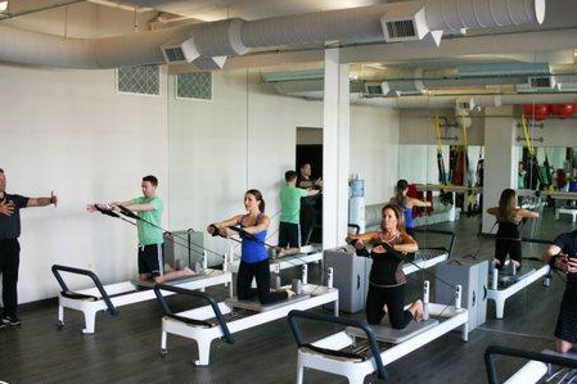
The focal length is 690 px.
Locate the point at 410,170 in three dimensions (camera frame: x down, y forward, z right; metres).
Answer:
(-0.22, 6.77, 1.21)

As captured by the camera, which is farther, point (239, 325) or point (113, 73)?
point (113, 73)

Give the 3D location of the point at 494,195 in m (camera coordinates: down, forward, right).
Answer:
(0.03, 5.95, 1.80)

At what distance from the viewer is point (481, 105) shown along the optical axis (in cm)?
617

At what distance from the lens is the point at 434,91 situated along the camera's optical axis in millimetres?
6691

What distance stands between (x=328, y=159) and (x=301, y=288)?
173cm

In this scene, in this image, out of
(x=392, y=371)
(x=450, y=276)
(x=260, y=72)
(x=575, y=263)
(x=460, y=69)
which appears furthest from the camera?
(x=260, y=72)

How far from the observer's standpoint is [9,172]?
666cm

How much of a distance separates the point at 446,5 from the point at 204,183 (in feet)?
14.1

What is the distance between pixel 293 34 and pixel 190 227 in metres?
3.52

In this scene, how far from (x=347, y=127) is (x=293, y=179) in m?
1.03

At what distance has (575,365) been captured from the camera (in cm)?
326

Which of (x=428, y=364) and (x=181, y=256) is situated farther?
(x=181, y=256)

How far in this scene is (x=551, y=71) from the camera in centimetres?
594

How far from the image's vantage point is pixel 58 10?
276 inches

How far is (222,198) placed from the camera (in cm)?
824

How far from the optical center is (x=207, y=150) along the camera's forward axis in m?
8.19

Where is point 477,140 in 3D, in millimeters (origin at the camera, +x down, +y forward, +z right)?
(-463, 6142, 1702)

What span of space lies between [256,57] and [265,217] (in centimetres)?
271

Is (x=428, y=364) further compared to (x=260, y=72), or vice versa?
(x=260, y=72)

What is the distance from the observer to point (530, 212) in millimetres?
5715

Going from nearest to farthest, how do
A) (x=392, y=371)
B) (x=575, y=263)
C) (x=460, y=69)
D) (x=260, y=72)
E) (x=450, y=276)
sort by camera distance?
(x=575, y=263), (x=392, y=371), (x=450, y=276), (x=460, y=69), (x=260, y=72)

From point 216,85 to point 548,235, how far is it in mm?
4277
